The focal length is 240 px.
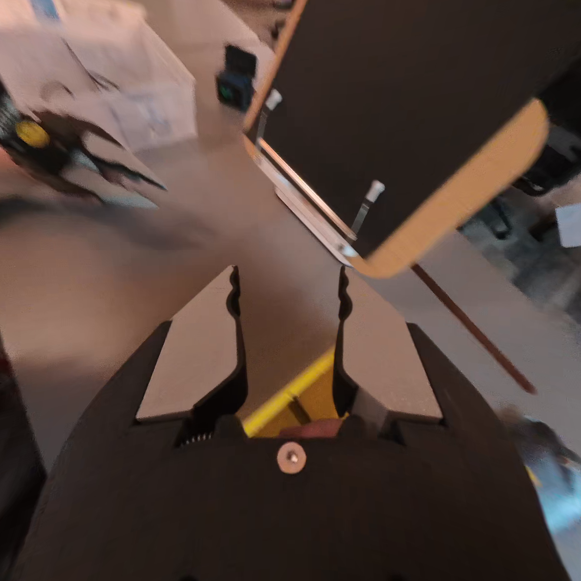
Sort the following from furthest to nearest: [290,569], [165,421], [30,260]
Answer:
[30,260], [165,421], [290,569]

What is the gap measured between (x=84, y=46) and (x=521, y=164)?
725 millimetres

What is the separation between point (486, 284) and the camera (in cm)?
48.1

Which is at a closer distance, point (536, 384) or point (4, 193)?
point (4, 193)

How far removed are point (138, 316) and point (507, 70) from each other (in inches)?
19.49

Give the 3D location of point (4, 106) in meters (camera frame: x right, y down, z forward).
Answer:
(-0.293, -0.188, 0.249)

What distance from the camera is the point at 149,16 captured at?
0.67 metres

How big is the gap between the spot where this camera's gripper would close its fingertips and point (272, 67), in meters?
0.37

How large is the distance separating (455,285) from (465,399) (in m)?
0.48

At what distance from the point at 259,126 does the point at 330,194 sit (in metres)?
0.17

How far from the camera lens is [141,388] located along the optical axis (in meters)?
0.07

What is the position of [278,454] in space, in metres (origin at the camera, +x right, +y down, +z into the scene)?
(-0.002, 0.034, 0.051)

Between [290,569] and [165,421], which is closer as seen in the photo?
[290,569]

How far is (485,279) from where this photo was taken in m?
0.49

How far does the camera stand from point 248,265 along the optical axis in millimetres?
405

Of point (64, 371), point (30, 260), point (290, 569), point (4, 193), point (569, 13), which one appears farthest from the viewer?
point (4, 193)

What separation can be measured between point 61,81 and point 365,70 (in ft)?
1.90

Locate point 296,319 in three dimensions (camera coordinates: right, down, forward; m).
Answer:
(0.009, 0.045, 0.380)

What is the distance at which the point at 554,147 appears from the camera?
4.008 ft

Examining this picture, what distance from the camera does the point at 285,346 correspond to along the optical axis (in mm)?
358

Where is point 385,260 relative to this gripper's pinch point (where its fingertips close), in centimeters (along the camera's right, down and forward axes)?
(12.9, -2.7, 17.5)

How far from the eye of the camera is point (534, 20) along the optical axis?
217 mm

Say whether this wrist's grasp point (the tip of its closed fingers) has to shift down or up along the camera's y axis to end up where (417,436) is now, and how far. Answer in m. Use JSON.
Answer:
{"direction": "down", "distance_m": 0.048}

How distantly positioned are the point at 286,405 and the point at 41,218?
1.514ft

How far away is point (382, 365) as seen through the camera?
0.07 meters

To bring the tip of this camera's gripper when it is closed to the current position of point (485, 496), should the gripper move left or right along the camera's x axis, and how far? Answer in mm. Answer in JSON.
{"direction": "right", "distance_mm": 39}

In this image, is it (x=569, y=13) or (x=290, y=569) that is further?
(x=569, y=13)
